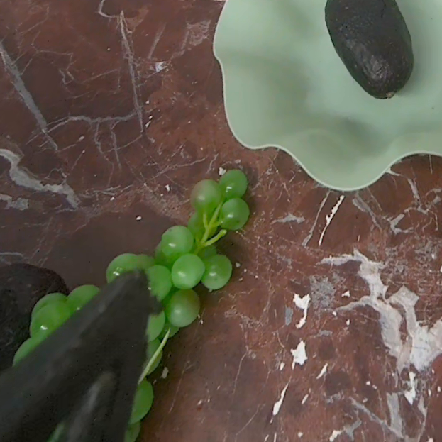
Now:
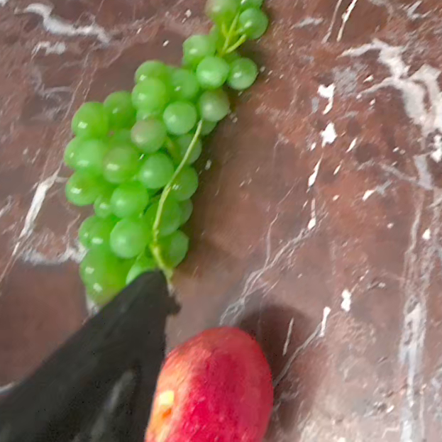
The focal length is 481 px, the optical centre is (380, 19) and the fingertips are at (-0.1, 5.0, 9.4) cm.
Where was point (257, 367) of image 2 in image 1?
out of view
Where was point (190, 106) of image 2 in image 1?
[161, 313]
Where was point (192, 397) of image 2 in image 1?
out of view
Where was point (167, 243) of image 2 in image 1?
out of view
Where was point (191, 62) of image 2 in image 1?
[167, 257]
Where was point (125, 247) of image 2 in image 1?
out of view
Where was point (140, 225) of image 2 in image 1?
out of view
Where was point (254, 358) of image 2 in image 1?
out of view
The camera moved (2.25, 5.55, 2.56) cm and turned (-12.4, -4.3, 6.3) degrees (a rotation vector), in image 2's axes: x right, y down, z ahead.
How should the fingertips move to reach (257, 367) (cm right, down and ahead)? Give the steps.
Match in image 1: out of view, so can't triangulate
Depth by eye ≈ 22.6 cm
Right of the camera ≈ -5.8 cm
Down from the camera ≈ 15.3 cm
From the fingertips = (right, down, depth) − fingertips = (-5.8, 15.3, 22.6) − (-0.1, 5.0, 9.4) = (-5.7, 10.3, 13.2) cm
Between the fingers? no
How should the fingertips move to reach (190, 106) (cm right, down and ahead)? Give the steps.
Match in image 1: (161, 313)
Lens distortion: small, but non-square pixels can throw off triangulation
Depth by eye ≈ 28.0 cm
Right of the camera ≈ -11.0 cm
Down from the camera ≈ 4.7 cm
From the fingertips = (right, down, depth) − fingertips = (-11.0, 4.7, 28.0) − (-0.1, 5.0, 9.4) = (-10.9, -0.3, 18.6) cm
Between the fingers? no
